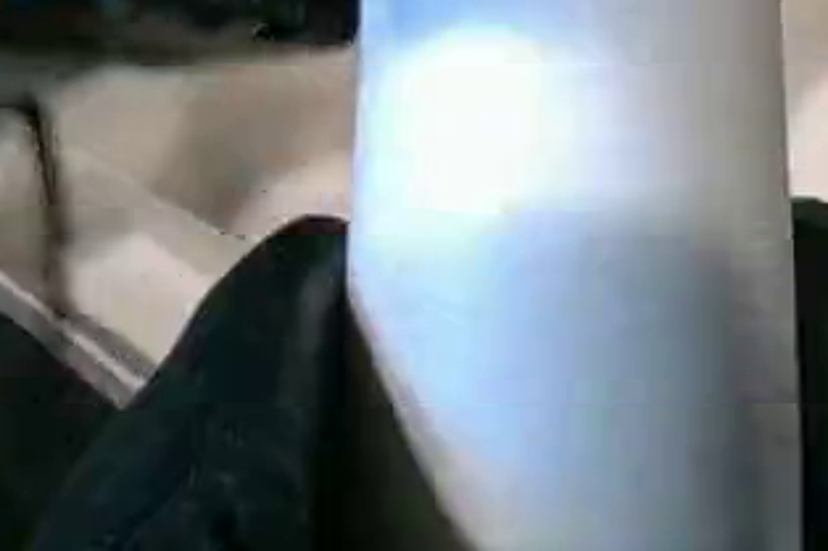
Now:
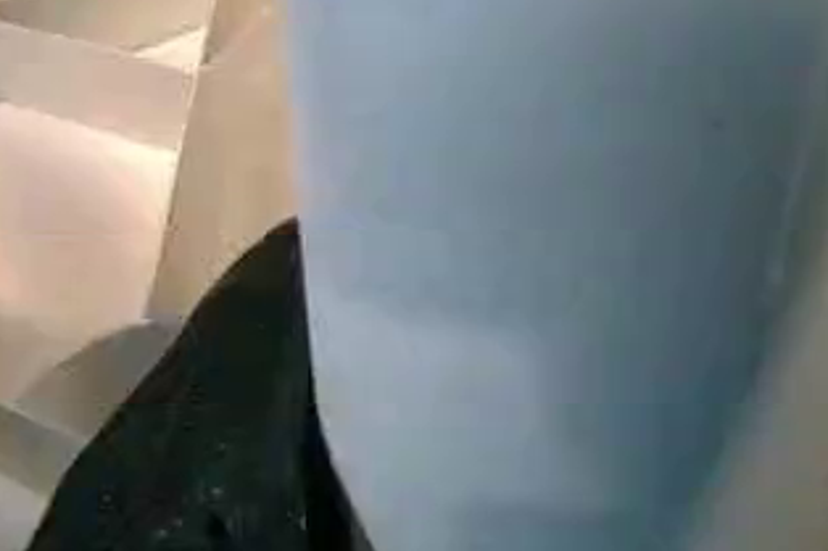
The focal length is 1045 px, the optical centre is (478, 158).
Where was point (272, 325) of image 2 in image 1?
on the gripper
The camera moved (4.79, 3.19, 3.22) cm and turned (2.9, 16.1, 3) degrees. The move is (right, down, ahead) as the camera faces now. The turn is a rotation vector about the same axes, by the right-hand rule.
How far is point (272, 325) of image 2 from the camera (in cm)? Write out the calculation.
Same point in image 1: it moves with the camera, so can't triangulate
Depth by eye: about 7.8 cm
